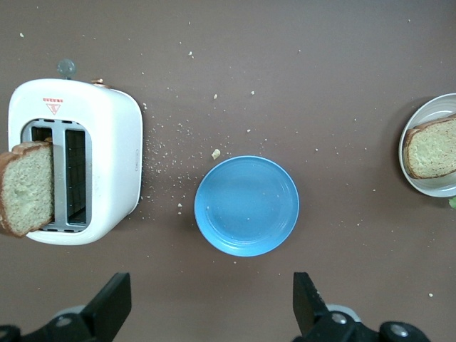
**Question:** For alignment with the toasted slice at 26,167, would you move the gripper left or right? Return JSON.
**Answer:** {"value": "left"}

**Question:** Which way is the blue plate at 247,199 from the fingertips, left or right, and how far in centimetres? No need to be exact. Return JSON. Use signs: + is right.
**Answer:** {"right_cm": 4}

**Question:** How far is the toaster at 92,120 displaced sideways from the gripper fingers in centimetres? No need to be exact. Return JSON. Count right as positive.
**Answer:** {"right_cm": -16}

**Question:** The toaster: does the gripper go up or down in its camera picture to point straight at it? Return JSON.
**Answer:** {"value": "up"}

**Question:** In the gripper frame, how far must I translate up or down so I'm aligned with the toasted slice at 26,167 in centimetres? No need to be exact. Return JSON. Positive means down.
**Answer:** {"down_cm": -6}

